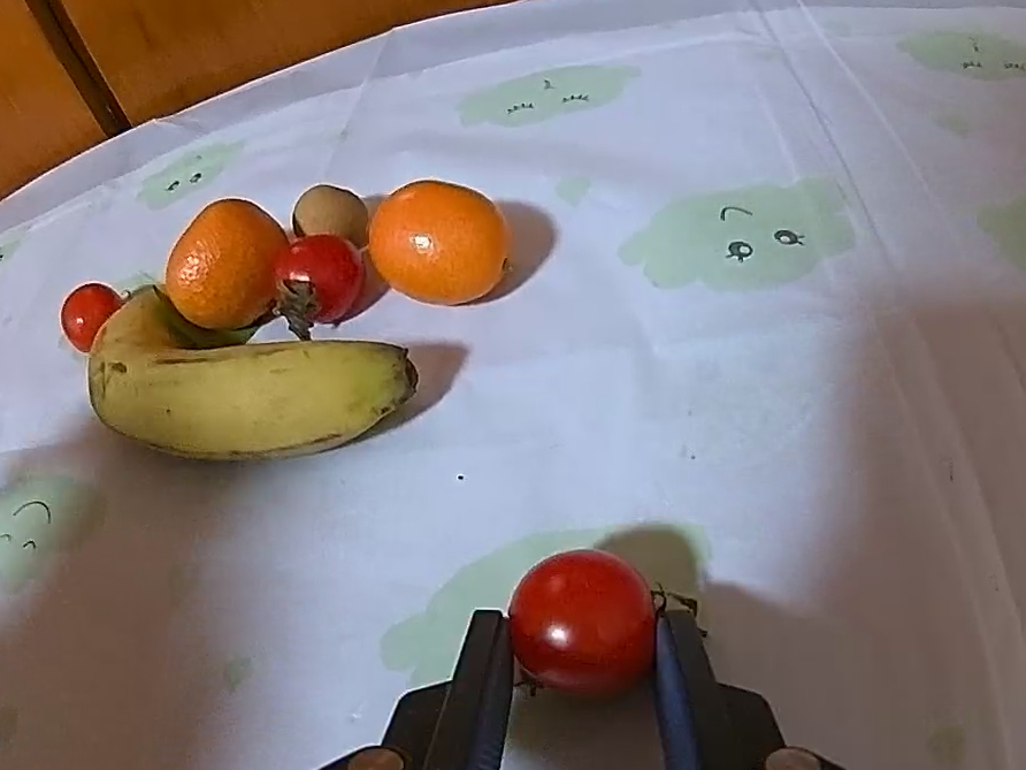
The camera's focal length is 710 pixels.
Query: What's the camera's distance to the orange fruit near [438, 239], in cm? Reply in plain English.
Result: About 17.7 centimeters from the camera.
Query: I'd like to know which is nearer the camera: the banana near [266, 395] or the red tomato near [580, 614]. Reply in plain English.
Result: The red tomato, I think.
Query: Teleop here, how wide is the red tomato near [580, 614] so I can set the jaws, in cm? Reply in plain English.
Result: About 2.4 centimeters, judging by the image.
